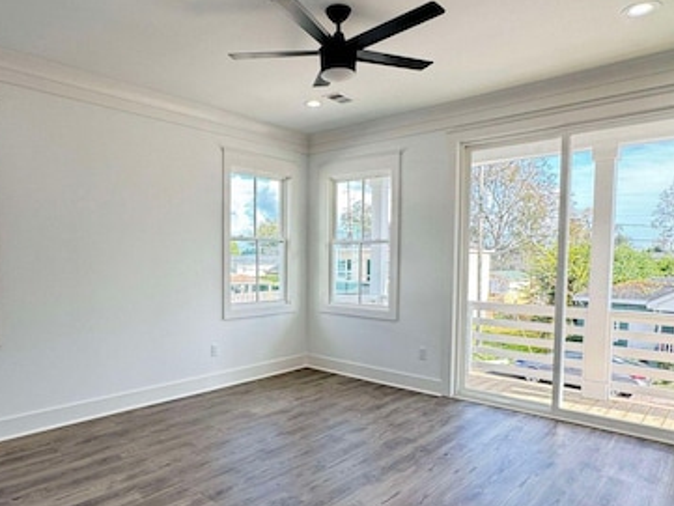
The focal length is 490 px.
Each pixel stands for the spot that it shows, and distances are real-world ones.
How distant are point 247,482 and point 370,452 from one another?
0.91 meters

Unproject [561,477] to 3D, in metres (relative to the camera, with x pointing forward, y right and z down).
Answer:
(2.99, 1.34, 1.37)

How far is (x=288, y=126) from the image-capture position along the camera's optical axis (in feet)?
17.7

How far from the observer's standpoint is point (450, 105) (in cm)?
471

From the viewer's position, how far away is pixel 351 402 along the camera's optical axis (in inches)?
174

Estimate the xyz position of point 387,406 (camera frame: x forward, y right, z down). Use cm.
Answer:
(434, 43, 138)

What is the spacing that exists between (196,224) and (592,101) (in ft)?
11.4

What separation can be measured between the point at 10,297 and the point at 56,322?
0.38 m

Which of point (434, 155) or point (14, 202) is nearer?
point (14, 202)

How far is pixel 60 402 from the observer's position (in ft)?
11.8

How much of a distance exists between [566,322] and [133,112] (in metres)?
4.02

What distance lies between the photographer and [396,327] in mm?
5066

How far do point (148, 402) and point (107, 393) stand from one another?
0.39m

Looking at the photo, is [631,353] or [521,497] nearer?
[521,497]

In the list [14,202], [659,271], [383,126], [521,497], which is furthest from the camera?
[383,126]

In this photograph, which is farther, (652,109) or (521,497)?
(652,109)

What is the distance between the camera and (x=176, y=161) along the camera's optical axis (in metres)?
4.49

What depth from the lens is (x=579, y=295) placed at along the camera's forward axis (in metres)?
4.68

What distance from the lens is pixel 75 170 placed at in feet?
12.4

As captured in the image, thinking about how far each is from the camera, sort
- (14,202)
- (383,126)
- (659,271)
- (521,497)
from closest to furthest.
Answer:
(521,497), (14,202), (659,271), (383,126)

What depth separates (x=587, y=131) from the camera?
13.6 feet

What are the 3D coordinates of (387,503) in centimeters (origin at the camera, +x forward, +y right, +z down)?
(259, 26, 136)

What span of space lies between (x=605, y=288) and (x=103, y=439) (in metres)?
4.39
